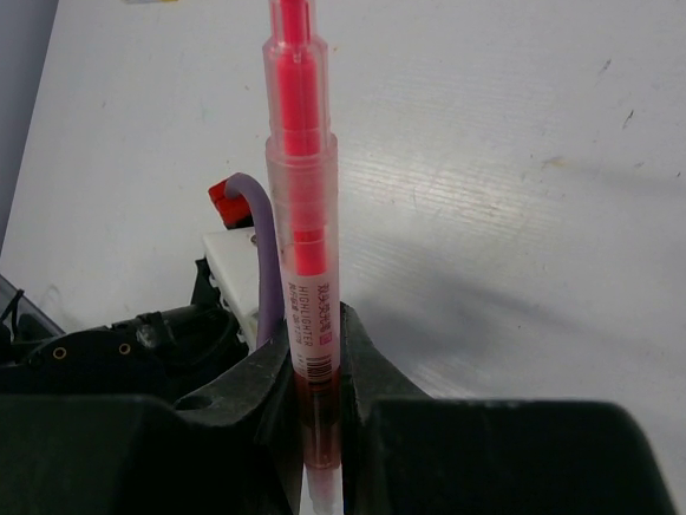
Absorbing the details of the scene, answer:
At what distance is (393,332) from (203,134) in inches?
11.85

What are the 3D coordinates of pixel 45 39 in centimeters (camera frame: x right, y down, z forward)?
(-49.5, -36.2, 76.3)

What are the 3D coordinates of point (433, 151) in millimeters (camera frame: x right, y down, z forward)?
(66, -77, 340)

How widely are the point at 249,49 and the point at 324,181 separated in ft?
1.485

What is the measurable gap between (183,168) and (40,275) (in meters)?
0.348

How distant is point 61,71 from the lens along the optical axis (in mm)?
697

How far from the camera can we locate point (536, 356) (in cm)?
28.8

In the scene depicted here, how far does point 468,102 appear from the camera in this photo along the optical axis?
32.9cm

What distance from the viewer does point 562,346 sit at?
0.922 feet

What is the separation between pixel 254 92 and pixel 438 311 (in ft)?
0.923

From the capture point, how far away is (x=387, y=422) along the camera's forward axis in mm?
34

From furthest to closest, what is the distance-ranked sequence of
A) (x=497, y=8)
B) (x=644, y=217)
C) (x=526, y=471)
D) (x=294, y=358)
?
(x=497, y=8)
(x=644, y=217)
(x=294, y=358)
(x=526, y=471)

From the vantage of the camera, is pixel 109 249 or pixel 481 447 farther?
pixel 109 249

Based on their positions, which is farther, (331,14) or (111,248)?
(111,248)

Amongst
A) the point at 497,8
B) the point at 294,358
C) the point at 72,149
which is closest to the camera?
the point at 294,358

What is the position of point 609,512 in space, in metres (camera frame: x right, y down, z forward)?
(0.017, 0.017, 0.030)

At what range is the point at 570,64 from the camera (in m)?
0.293

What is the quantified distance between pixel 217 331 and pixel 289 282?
0.604 feet

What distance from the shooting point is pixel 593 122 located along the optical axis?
28.2 cm

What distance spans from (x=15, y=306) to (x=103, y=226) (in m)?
0.250

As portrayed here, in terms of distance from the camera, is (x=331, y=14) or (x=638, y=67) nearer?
(x=638, y=67)

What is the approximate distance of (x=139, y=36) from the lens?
58.1 centimetres

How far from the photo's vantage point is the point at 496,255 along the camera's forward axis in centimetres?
30.8
